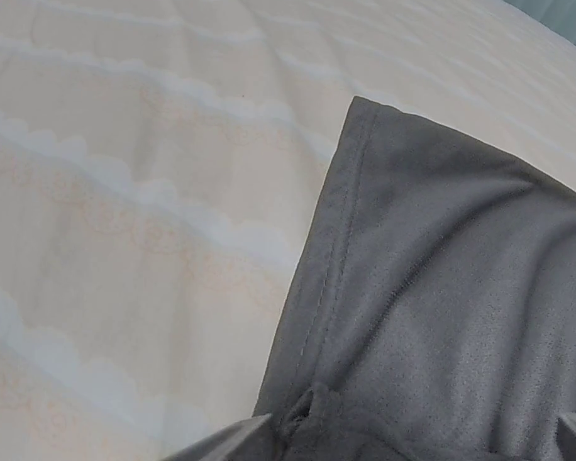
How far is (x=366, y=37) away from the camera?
11.63 inches

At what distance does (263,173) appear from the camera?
0.17 m

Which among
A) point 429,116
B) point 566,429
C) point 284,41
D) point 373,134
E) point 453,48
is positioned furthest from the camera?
point 453,48

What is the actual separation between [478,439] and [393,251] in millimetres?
86

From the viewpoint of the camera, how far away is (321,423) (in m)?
0.10

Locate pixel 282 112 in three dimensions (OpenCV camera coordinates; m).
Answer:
(-0.006, -0.071, 0.199)

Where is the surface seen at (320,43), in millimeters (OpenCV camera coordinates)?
(18, -160, 266)

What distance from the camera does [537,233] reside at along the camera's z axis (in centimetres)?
16.2

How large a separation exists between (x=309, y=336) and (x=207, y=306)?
0.04 m

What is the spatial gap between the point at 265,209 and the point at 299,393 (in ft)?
0.27

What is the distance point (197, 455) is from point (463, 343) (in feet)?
0.35

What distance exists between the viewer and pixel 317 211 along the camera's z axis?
15.5 cm

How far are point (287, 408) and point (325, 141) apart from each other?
14.3 cm

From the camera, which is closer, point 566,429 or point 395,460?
point 566,429

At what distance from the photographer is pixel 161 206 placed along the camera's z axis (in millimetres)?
152

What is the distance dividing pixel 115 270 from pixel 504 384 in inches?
6.49

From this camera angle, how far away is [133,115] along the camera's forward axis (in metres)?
0.19

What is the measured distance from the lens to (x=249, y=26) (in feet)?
0.86

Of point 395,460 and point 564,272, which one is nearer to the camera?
point 395,460

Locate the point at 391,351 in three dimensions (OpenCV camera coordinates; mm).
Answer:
(37, 46, 115)

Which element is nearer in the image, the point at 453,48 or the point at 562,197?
the point at 562,197

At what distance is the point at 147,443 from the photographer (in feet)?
0.32

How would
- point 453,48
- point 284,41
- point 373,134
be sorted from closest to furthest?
point 373,134 < point 284,41 < point 453,48
